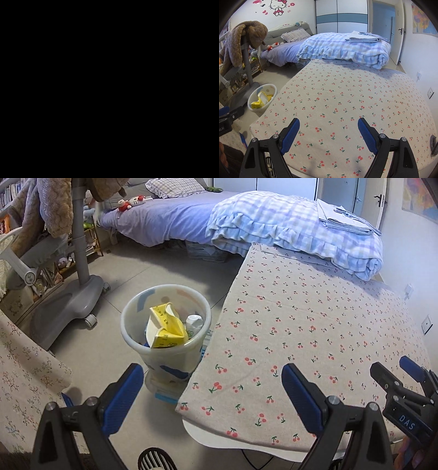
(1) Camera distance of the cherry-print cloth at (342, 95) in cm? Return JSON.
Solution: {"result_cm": 29.5}
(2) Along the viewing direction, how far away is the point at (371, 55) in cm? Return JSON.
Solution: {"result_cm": 37.6}
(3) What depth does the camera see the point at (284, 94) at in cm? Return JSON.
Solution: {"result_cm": 30.6}
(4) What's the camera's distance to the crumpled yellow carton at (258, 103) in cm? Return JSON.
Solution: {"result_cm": 25.3}
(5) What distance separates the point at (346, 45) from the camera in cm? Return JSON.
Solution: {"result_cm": 42.8}
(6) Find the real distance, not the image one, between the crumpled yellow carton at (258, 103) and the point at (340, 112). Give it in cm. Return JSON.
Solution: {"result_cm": 32.2}
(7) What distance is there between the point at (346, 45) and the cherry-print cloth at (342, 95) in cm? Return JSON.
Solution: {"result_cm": 33.5}
